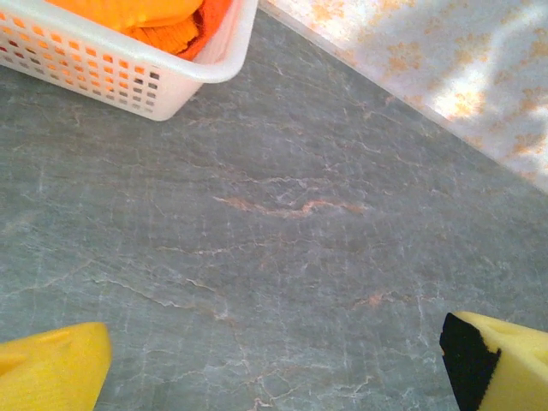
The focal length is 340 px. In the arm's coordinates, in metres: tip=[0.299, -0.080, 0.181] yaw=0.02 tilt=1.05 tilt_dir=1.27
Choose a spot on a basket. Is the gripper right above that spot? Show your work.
Basket: pixel (48, 43)
Spot straight below the gripper: (157, 369)
Gap right in the image ≈ -0.111 m
Gap up in the image ≈ 0.184 m
Image right, in the arm's axes = (cos(yaw), sin(yaw)) = (cos(0.02), sin(0.02)) = (1.000, 0.020)
Image up, in the arm's axes = (-sin(yaw), cos(yaw)) = (-0.020, 1.000)
Move = gap right · image right + gap up · image up = -0.111 · (1.000, 0.020) + 0.184 · (-0.020, 1.000) = (-0.115, 0.182) m
Goal = tip + move = (0.299, -0.080) + (-0.115, 0.182) = (0.184, 0.102) m
Distance to move = √((-0.115)² + 0.182²) = 0.215 m
Lined up (within 0.02 m)? 0.215 ≥ 0.02, so no
